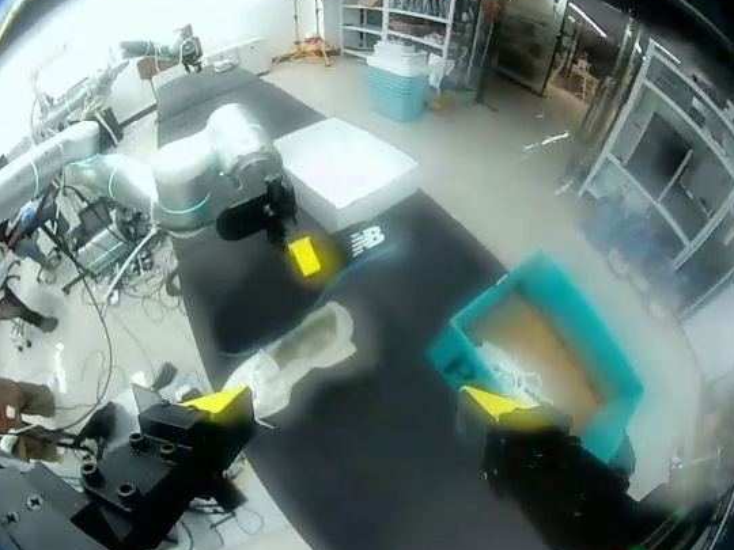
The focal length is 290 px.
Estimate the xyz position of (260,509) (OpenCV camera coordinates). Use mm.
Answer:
(-416, 922, 787)

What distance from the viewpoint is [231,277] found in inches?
24.47

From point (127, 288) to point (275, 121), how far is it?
1.456m

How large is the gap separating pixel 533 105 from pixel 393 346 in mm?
4663

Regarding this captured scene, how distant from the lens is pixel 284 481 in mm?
400

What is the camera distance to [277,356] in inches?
17.60

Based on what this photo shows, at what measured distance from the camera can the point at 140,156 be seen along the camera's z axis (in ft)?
7.751

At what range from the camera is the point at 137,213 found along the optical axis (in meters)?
1.608

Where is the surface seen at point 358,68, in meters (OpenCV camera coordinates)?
(-0.110, -3.123, 3.515)

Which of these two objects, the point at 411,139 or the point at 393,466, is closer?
the point at 393,466

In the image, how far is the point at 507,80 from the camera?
3.865 m

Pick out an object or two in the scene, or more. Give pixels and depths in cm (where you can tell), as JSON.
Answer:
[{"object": "shoebox", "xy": [479, 340]}, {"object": "shoe", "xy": [296, 351], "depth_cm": 47.7}]

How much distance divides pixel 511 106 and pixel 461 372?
13.466ft

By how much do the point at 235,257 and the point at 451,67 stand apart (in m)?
3.399

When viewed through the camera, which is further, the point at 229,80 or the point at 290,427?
the point at 229,80

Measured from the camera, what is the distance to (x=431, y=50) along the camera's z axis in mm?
2623

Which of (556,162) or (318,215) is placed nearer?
(318,215)

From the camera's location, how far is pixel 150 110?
3.057 metres
